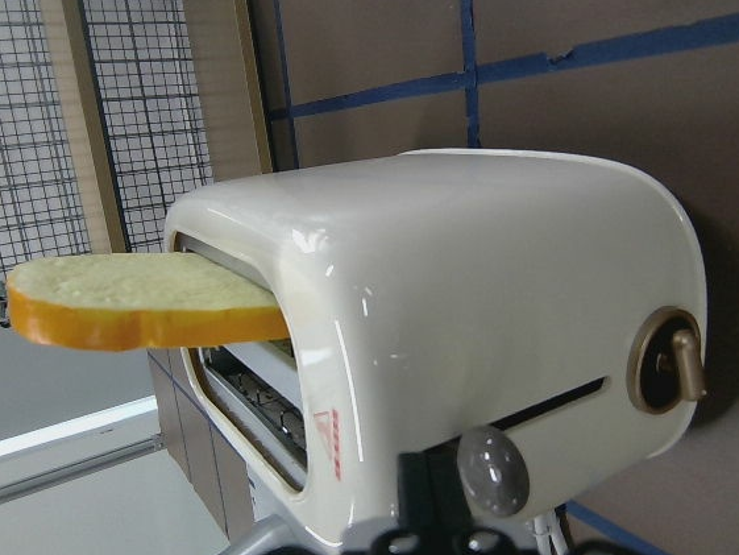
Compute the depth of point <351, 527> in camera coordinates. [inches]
Approx. 7.5in
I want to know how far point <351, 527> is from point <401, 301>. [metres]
Approx. 0.074m
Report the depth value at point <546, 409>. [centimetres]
Approx. 20.0cm
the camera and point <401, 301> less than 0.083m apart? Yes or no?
No
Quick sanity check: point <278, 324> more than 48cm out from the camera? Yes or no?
No
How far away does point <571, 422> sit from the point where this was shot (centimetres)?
Approx. 20.5cm
